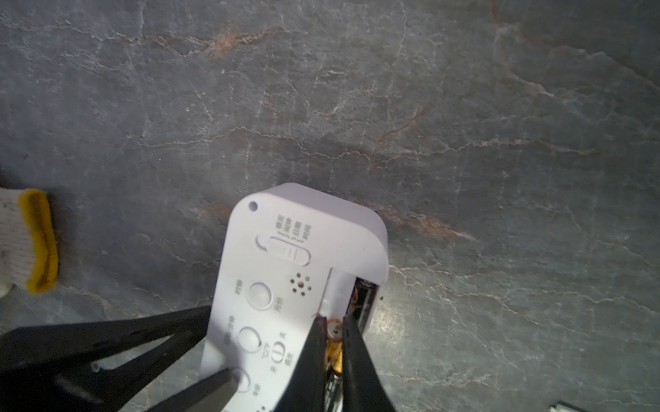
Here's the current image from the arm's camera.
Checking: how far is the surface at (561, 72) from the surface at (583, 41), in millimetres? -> 15 mm.
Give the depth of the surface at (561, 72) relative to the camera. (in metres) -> 0.116 m.
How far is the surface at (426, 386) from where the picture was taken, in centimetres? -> 14.8 cm.
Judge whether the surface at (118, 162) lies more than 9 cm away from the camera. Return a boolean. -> True
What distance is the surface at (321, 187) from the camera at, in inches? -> 5.7 in.
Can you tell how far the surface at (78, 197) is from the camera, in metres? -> 0.180 m.
